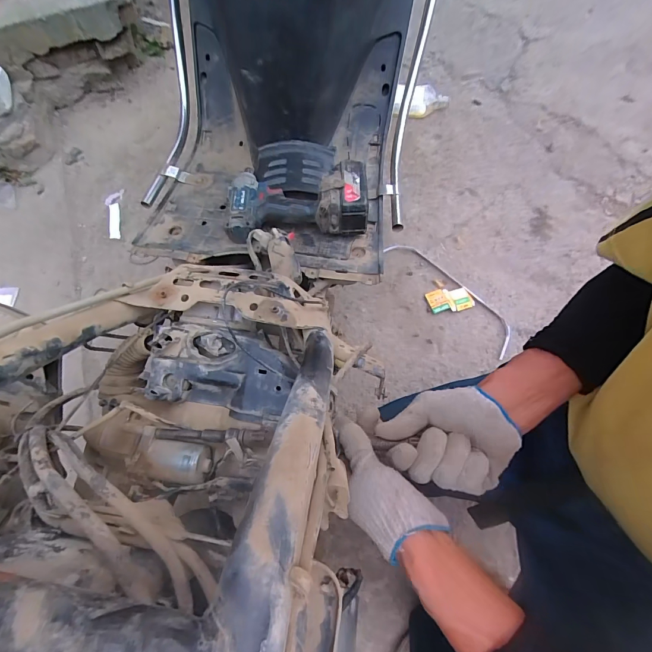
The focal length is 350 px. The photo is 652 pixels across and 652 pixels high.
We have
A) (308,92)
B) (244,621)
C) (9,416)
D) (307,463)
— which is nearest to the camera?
(244,621)

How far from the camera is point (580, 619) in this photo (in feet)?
1.115

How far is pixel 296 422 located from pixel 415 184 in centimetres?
98.2

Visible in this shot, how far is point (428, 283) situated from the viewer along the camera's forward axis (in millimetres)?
931

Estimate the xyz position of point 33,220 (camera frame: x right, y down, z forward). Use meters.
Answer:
(-0.836, -0.299, 0.967)

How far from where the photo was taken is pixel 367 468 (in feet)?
1.119

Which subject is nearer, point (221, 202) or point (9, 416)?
point (9, 416)

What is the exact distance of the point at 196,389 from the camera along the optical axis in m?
0.484

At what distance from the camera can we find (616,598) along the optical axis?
358mm

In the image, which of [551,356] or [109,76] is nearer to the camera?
[551,356]

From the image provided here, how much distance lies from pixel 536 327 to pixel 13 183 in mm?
1501

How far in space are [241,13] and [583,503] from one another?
2.658ft

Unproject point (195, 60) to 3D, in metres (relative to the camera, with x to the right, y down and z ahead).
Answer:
(-0.254, -0.509, 0.678)

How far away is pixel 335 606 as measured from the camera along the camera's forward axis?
0.905ft

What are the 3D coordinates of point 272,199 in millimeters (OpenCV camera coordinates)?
(-92, -213, 594)

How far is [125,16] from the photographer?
98.9 cm

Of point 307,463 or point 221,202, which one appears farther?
point 221,202

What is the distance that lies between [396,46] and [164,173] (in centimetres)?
49.2

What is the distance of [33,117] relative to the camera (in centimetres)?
99.9

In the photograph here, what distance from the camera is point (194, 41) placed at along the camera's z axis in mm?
663

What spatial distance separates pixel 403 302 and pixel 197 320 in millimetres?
580

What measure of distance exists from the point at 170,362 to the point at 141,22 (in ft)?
4.377

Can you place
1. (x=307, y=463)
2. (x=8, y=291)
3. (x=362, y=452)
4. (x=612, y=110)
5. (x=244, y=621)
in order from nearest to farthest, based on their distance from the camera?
1. (x=244, y=621)
2. (x=307, y=463)
3. (x=362, y=452)
4. (x=8, y=291)
5. (x=612, y=110)
